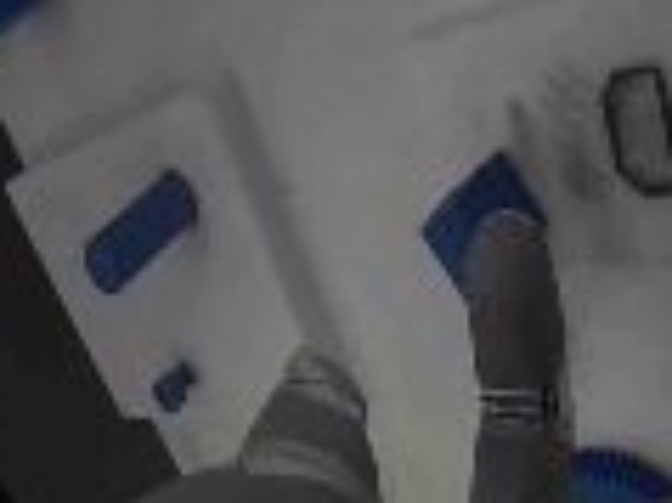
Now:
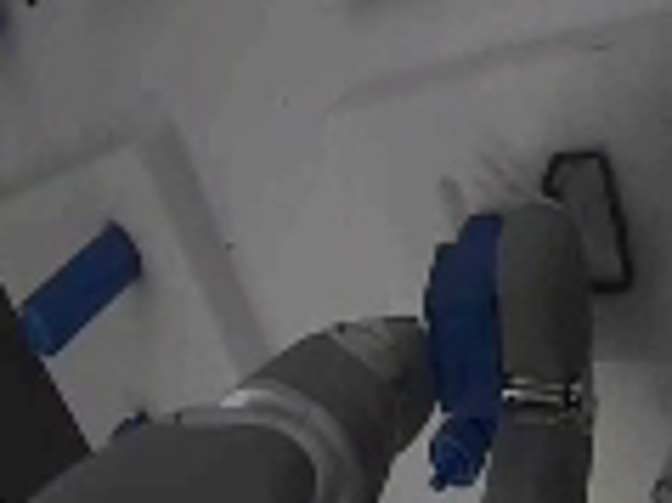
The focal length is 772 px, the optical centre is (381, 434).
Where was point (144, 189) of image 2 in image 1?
[206, 133]
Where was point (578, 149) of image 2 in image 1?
[635, 66]
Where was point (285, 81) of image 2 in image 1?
[353, 24]
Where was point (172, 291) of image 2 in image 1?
[228, 231]
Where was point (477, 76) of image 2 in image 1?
[544, 6]
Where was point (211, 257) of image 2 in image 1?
[269, 197]
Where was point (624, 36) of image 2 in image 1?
out of view
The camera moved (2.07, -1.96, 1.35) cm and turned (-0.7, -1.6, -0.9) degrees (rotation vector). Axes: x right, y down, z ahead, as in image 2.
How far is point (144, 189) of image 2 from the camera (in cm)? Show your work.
Same point in image 1: (206, 133)
Lens distortion: too large to triangulate
Depth by eye: about 19.9 cm
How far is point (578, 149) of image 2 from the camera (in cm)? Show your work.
Same point in image 1: (635, 66)
Lens distortion: too large to triangulate
Depth by eye: about 12.2 cm
